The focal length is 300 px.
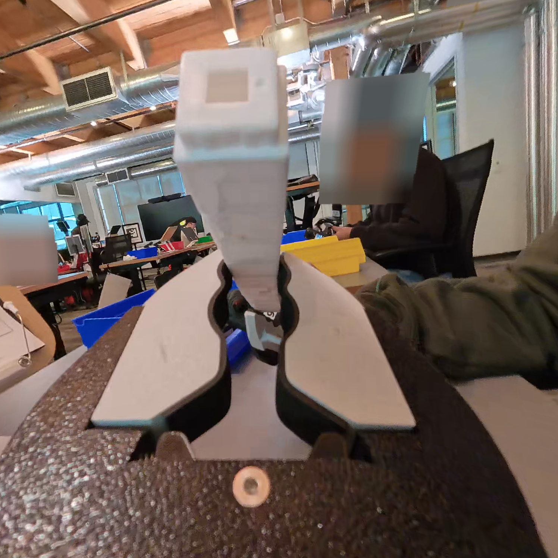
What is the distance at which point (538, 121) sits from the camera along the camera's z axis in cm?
328.1

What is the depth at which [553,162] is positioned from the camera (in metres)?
3.164

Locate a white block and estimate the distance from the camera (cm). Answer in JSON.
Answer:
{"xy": [236, 170], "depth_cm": 5.3}

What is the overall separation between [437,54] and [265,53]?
5.148m

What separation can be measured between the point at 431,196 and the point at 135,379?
1.159 m

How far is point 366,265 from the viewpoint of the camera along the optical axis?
0.958 m

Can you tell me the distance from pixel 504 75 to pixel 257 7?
2.854m

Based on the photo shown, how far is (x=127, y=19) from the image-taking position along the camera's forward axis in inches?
131.58

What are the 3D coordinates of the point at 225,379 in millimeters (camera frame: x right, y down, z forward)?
(-14, 25, 73)

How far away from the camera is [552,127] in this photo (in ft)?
10.164

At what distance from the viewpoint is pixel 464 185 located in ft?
3.920

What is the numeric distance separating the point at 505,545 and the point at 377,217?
4.195 feet

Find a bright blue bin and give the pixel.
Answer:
(104, 321)

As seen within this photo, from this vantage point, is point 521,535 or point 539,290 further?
point 539,290

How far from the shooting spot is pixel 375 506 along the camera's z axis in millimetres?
48

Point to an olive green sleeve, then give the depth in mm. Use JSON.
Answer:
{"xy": [500, 321], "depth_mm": 357}

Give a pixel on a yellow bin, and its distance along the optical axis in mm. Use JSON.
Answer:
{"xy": [329, 259], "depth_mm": 866}

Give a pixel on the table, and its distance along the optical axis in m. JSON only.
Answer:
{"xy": [554, 465], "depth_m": 0.238}

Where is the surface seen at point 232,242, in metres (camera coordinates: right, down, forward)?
(-0.014, -0.010, 0.085)

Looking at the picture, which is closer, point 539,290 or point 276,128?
point 276,128

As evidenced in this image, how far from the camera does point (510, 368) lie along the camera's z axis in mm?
347
